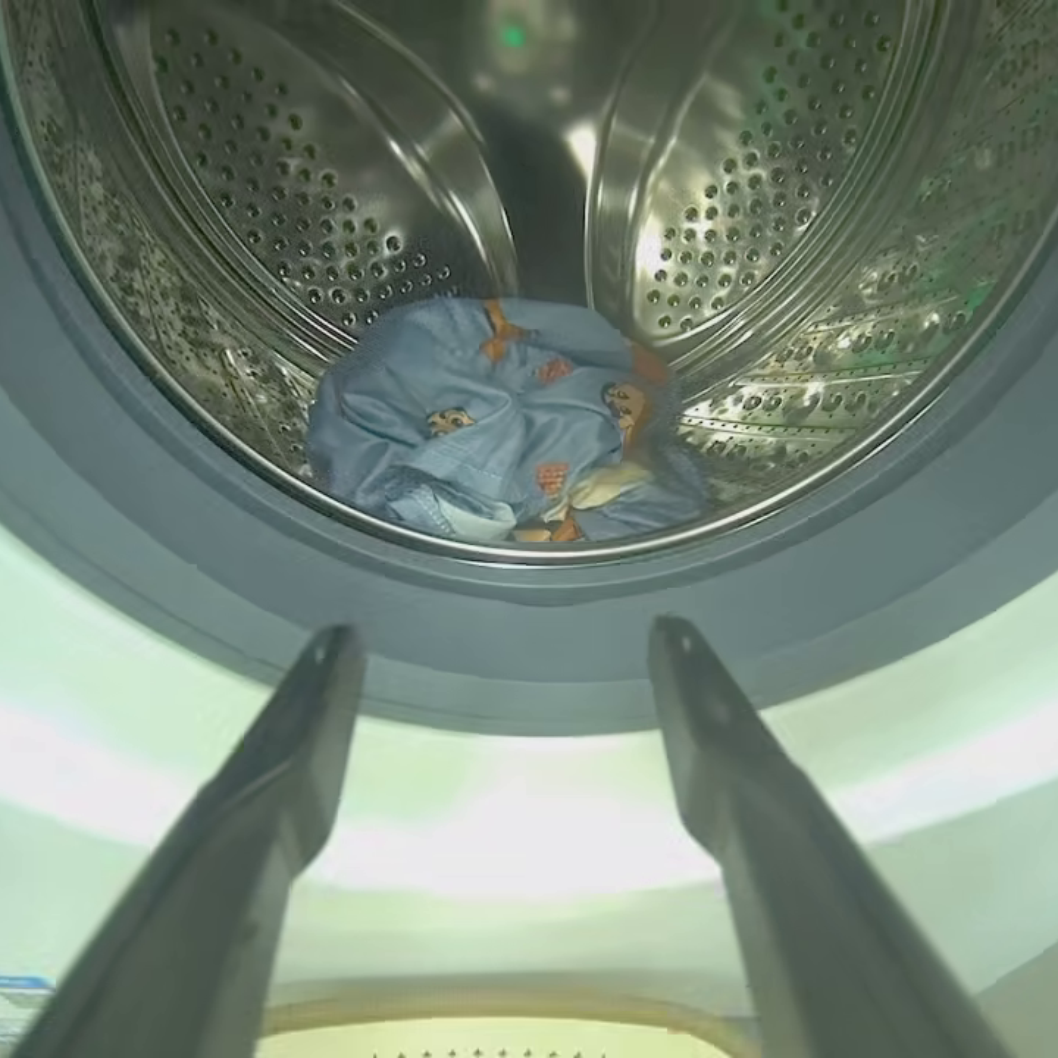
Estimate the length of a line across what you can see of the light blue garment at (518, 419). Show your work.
Actual span: about 17.8 cm
Opposite edges: (310, 419), (673, 419)
Apparent span = 673 - 310 = 363 px
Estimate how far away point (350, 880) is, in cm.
26.0
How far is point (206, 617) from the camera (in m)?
0.18
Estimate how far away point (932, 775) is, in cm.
24.6
